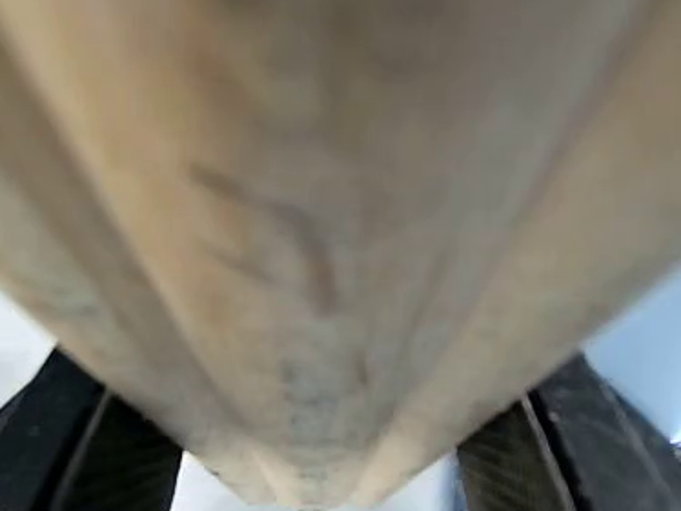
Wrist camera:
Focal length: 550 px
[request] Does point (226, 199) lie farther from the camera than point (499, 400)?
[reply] Nope.
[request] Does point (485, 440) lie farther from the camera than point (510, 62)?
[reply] Yep.
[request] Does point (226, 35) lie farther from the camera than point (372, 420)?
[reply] Nope.
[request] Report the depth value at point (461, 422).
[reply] 6.9 cm.
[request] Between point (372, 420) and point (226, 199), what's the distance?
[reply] 3.6 cm.
